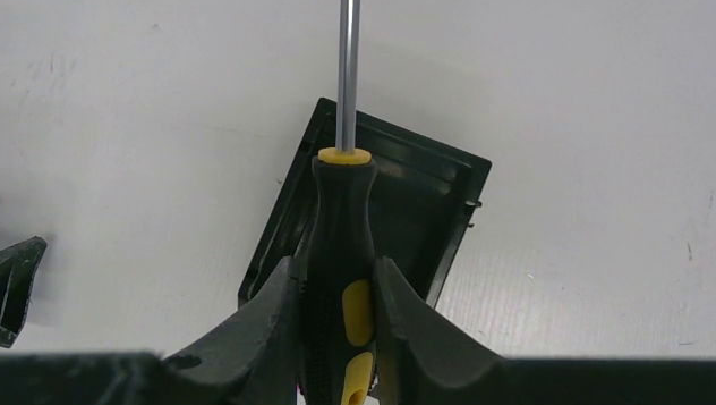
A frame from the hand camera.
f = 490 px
Operator: What depth would a depth sensor at the camera report for the spot at pixel [574, 309]? Tell me briefly.
Robot: Approximately 37.5 cm.
Operator: At what distance from the camera does the spot at pixel [446, 259] appear? Tell me briefly.
Robot: Maybe 31.3 cm.
Operator: I want to know how far the spot at pixel [301, 39] is from the camera. Tell me briefly.
Robot: I'd say 40.9 cm.
